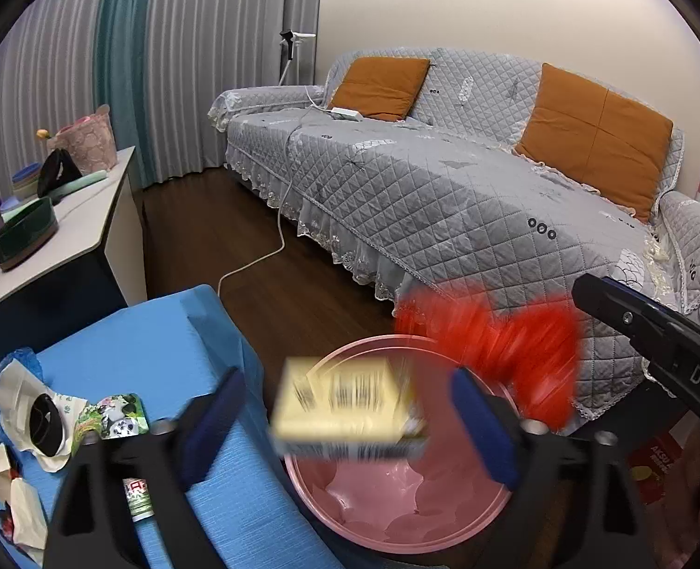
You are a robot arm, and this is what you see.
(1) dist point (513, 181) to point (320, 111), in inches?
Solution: 49.3 in
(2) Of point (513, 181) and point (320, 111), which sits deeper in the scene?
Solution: point (320, 111)
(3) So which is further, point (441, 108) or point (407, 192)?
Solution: point (441, 108)
